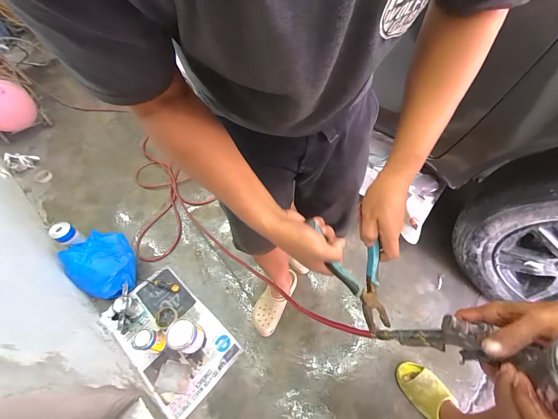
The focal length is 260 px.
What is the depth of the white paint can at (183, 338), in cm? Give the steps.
Edges: (166, 336), (205, 336)
Physical span ≈ 15.0 cm
Span in pixels = 205 - 166 = 39 px
Distance = focal length * physical span / span in pixels = 260 * 15.0 / 39 = 100.0 cm
